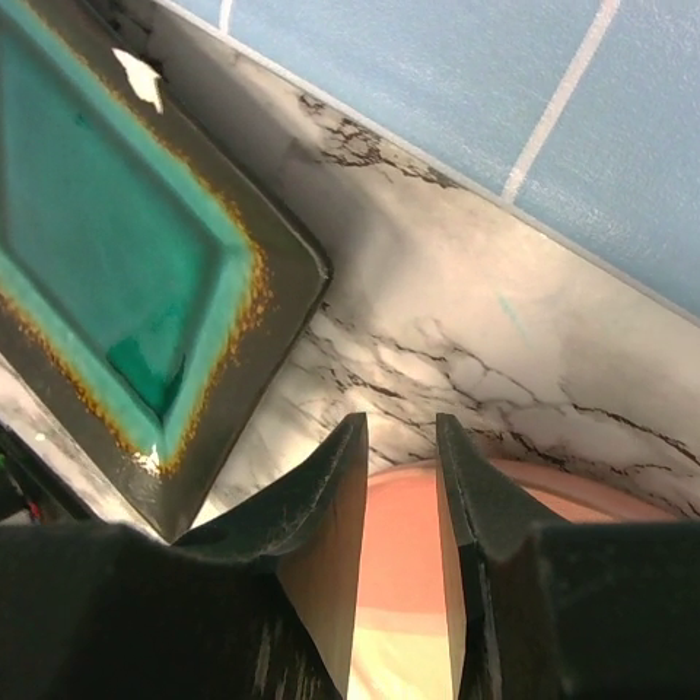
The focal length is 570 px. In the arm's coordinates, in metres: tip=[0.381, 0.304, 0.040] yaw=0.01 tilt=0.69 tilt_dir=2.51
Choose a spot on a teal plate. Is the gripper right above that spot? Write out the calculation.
Teal plate: pixel (146, 288)
Spot straight below the gripper: (440, 395)
Error right in the image ≈ -0.118 m
Error up in the image ≈ 0.012 m
Image right, in the arm's axes = (cos(yaw), sin(yaw)) = (cos(0.01), sin(0.01)) = (1.000, 0.010)
Image up, in the arm's axes = (-sin(yaw), cos(yaw)) = (-0.010, 1.000)
Move = error right * image right + error up * image up = -0.118 * (1.000, 0.010) + 0.012 * (-0.010, 1.000) = (-0.118, 0.011) m
Goal = tip + move = (0.381, 0.304) + (-0.118, 0.011) = (0.263, 0.315) m
Distance to move = sqrt((-0.118)^2 + 0.011^2) = 0.119 m
Lined up (within 0.02 m)? 0.119 >= 0.02, so no
